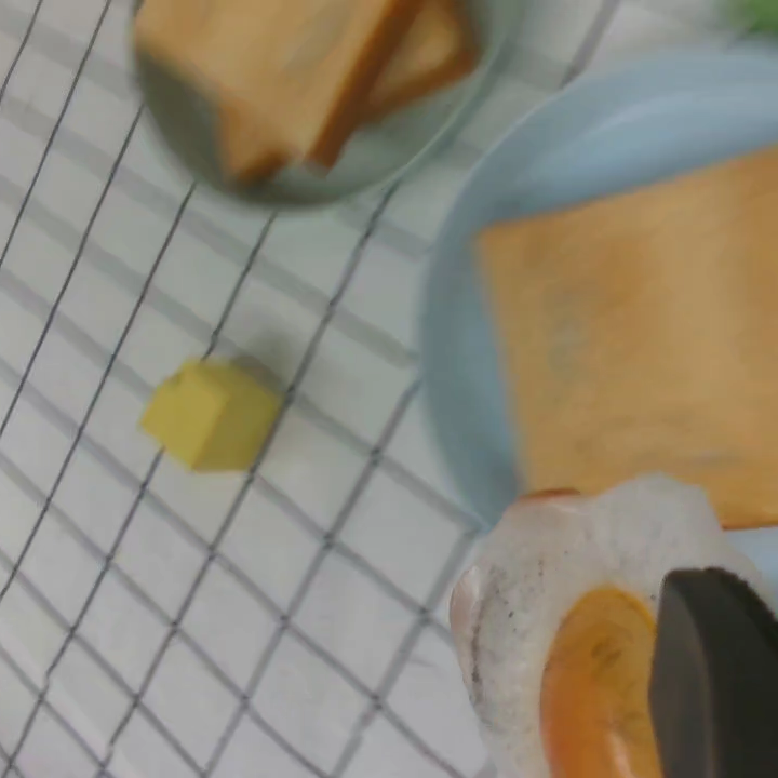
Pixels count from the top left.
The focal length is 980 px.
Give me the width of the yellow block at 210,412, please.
1.9 inches
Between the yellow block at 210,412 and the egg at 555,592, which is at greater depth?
The yellow block
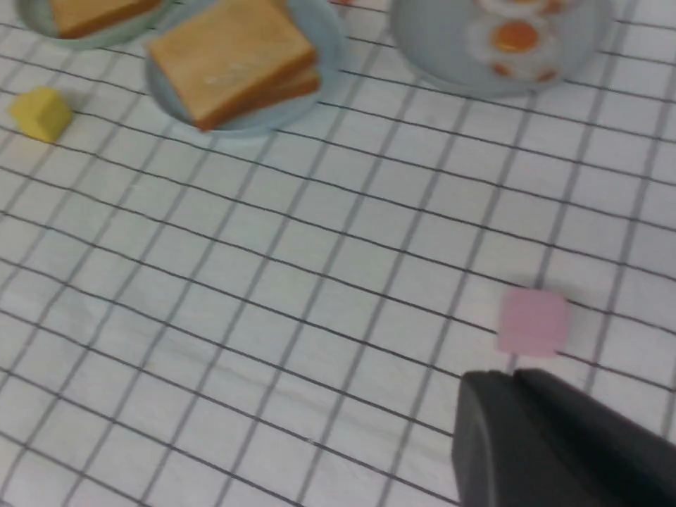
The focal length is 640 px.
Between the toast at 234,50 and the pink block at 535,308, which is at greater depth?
The toast
